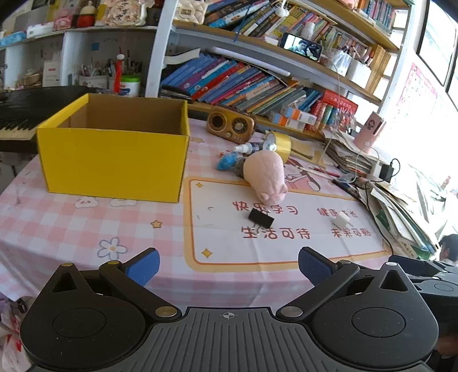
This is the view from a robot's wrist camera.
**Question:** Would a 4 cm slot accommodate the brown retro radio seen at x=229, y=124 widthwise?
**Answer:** No.

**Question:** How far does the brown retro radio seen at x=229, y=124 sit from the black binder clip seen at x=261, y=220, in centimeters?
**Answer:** Around 34.3 cm, point to point.

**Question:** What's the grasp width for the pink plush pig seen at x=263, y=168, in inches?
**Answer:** It's about 2.8 in across.

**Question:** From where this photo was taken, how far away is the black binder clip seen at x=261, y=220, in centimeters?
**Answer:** About 35.7 cm from the camera.

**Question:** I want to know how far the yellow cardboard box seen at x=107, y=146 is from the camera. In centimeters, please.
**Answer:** Close to 25.3 cm.

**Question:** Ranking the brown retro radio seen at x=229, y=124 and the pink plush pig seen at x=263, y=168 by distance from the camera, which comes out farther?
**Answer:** My answer is the brown retro radio.

